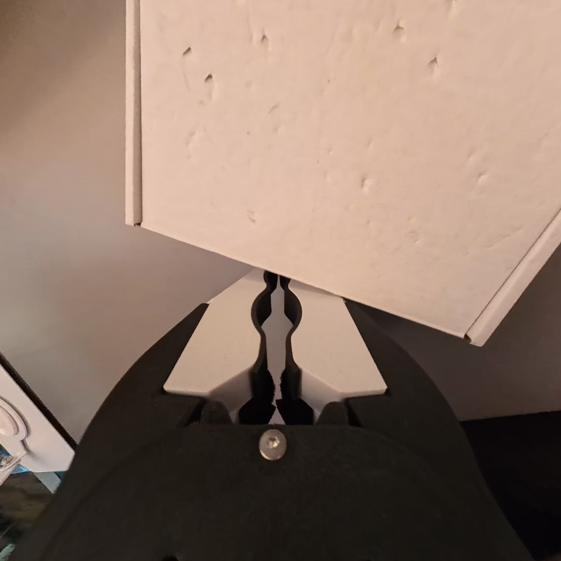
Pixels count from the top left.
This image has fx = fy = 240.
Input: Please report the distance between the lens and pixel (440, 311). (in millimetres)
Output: Roughly 89 millimetres.
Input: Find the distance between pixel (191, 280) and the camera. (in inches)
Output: That's 7.0 inches.
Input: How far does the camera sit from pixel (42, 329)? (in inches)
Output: Estimated at 9.6 inches.
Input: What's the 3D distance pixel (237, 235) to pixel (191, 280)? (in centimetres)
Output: Close to 9.8 centimetres.
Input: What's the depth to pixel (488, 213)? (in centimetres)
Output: It's roughly 7.4 centimetres from the lens.
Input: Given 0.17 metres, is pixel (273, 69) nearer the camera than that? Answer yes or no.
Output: Yes
